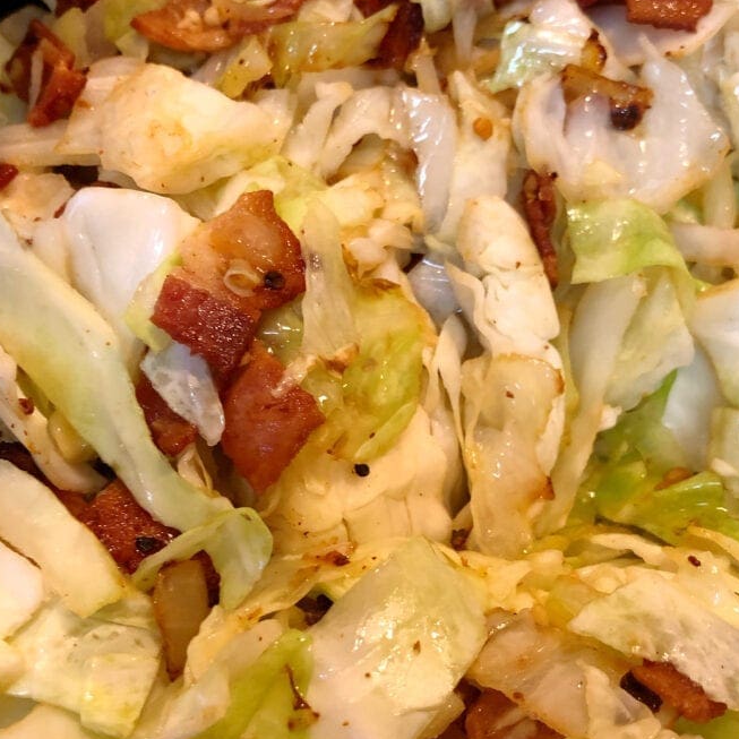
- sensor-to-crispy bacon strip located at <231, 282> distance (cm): 26.7
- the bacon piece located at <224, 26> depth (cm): 31.4
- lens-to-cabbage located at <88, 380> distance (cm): 26.9
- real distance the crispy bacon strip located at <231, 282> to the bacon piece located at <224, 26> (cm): 7.0
